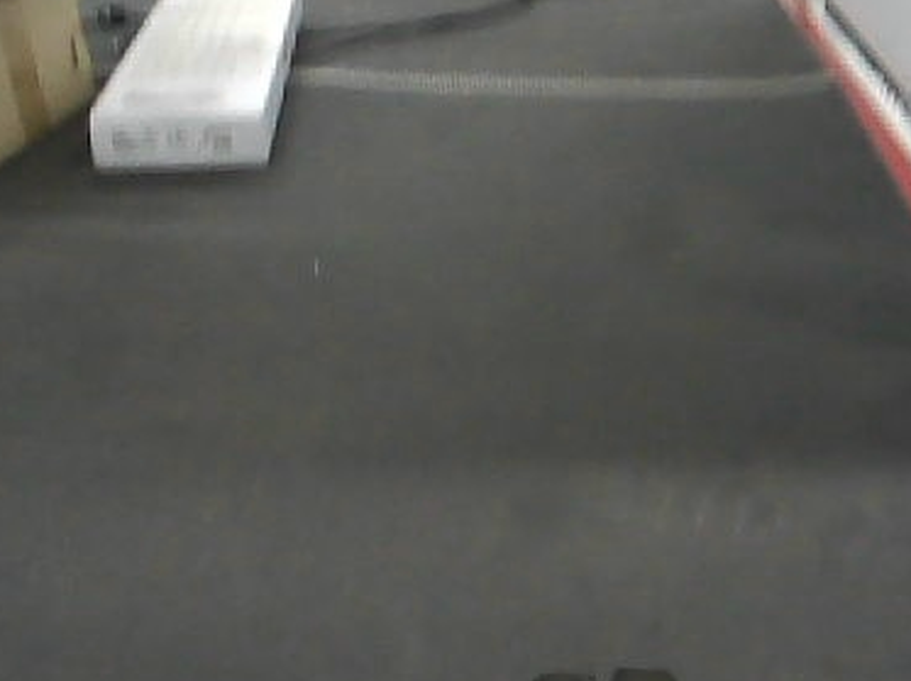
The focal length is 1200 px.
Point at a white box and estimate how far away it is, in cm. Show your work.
Location: (194, 96)
Endpoints: (118, 69), (286, 69)
Apparent size = 286 - 118 = 168 px
Actual size ≈ 14.5 cm
Distance = focal length · actual size / apparent size = 1200 · 14.5 / 168 = 103.6 cm
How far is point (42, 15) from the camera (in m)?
1.040
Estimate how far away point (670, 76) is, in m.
1.277
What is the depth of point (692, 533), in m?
0.586
